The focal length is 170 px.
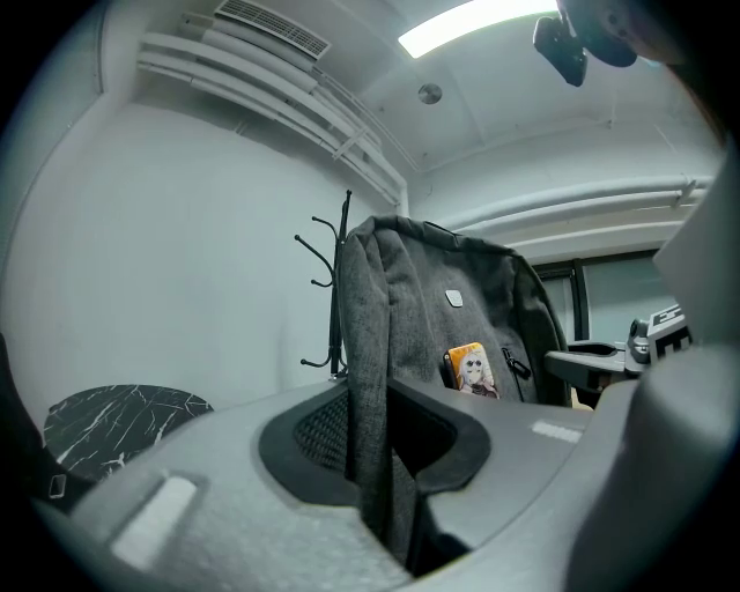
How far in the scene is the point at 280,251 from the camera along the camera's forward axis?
1.21m

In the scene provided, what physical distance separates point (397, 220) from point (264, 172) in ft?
5.13

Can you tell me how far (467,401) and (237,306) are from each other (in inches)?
49.83

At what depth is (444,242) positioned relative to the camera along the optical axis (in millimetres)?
197

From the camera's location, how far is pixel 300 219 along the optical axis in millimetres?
1346

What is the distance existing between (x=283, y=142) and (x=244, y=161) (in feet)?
1.53

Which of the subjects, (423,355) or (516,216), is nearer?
(423,355)

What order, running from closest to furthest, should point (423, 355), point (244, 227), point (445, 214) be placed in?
point (423, 355) < point (244, 227) < point (445, 214)

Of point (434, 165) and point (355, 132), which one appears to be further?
point (434, 165)

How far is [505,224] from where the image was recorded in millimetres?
1116

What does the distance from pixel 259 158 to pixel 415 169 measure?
1.71m

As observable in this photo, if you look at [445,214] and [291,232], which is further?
[445,214]

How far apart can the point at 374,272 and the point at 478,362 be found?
0.12 metres

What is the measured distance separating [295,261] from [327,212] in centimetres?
62.4

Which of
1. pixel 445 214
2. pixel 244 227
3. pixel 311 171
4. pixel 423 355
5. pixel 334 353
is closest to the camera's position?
pixel 423 355

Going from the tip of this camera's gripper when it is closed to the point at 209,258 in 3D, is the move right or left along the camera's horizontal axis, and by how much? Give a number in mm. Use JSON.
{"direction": "left", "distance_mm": 1001}

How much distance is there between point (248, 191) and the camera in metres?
1.02

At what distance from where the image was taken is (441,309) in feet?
0.53

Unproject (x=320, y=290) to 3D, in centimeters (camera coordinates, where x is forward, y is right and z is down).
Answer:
(145.1, -41.8, -2.9)

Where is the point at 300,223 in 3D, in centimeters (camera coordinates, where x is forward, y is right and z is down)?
(134.2, -58.4, -59.0)

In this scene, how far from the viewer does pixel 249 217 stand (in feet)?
3.40

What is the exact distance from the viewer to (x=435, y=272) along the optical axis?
18.3cm

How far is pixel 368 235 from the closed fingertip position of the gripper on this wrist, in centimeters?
10.6

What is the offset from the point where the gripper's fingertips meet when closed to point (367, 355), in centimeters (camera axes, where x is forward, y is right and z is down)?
(-1.3, -1.0, -1.8)

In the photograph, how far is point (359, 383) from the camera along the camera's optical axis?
9.1 cm

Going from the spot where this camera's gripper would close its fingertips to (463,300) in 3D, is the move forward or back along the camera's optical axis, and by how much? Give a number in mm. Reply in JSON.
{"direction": "forward", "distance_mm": 66}

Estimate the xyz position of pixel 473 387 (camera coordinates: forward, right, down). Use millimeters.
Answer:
(129, 91, 82)
